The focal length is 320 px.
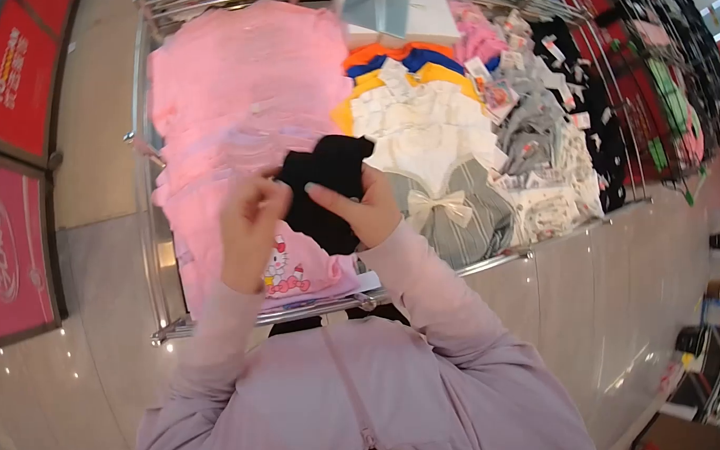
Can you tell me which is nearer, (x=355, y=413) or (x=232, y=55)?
(x=355, y=413)

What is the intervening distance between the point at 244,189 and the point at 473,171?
556 millimetres

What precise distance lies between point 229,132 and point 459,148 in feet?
1.646

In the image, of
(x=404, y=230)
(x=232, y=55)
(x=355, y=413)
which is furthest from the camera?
(x=232, y=55)

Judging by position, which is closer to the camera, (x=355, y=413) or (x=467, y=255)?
(x=355, y=413)

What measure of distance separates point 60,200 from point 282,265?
144.3cm

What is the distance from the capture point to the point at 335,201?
0.312 metres

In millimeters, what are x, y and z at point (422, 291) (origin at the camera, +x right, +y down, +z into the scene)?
(67, 70, 334)

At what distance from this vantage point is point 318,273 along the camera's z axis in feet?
1.990

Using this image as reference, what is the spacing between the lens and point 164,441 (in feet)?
0.744

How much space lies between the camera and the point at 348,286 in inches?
23.90

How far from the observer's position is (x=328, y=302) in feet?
1.932

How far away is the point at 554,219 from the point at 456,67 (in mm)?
464

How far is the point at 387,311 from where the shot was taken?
54.4cm

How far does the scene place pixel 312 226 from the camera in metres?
0.388

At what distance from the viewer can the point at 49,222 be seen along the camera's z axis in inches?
38.32

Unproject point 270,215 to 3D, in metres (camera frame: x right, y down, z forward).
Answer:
(-0.084, -0.008, 0.296)

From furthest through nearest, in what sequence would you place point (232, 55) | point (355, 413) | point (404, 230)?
1. point (232, 55)
2. point (404, 230)
3. point (355, 413)

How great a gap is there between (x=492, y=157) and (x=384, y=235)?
530 mm

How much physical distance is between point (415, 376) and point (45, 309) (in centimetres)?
153.2

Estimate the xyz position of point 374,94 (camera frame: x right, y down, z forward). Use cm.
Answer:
(3.6, -28.1, 66.3)

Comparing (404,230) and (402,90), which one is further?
(402,90)

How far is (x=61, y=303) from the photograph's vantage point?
3.374ft
